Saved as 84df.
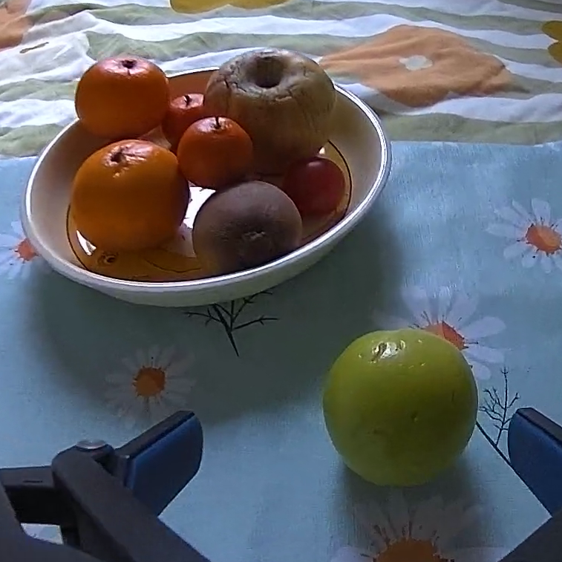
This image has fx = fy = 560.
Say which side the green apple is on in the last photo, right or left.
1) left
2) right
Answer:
2)
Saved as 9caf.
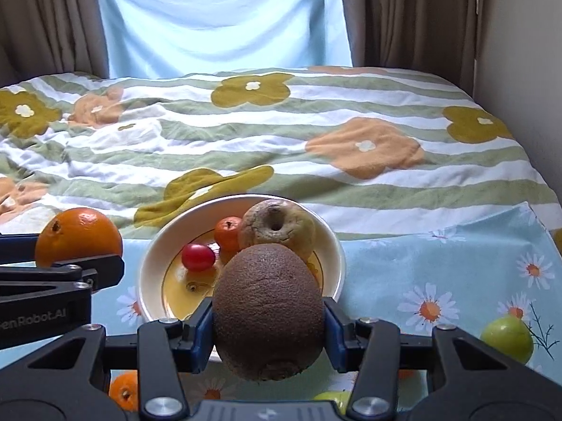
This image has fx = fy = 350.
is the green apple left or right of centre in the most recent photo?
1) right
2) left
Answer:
1)
